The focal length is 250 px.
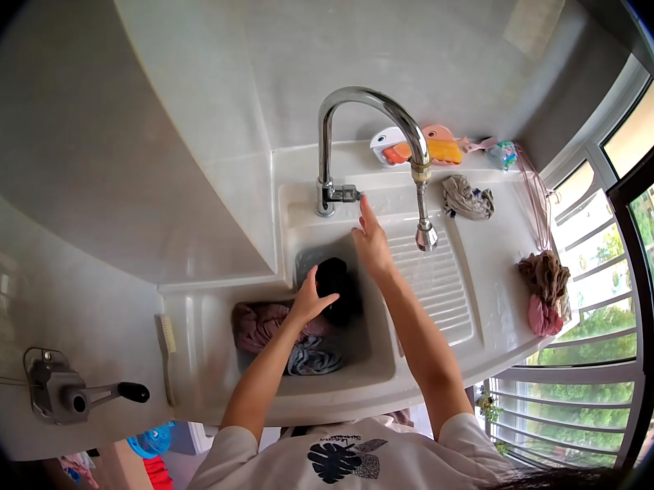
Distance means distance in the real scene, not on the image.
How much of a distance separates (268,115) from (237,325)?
21.67 inches

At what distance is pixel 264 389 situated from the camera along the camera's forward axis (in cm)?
38.4

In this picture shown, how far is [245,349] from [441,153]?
750 millimetres

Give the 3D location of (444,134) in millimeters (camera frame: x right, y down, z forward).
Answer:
(329, -308, 599)

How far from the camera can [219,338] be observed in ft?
1.827

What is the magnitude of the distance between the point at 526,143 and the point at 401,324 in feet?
2.767

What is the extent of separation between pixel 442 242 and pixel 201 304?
63.0 centimetres

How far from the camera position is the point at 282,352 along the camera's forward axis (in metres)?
0.463

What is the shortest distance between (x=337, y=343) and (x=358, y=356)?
7.0 cm

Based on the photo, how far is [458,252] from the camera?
0.602m

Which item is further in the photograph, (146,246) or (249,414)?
(146,246)

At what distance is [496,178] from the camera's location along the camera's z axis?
628mm

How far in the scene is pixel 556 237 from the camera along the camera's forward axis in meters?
0.600

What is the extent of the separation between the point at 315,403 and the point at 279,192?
0.503m

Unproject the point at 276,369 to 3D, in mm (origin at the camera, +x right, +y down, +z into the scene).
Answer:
(-96, 239, 434)

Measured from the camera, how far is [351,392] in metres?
0.471

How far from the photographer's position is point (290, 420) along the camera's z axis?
0.464 metres

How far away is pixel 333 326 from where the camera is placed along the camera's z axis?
67.9 centimetres

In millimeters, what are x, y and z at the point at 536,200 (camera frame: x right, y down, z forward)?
(730, -151, 640)

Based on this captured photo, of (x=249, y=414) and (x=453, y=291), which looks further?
(x=453, y=291)
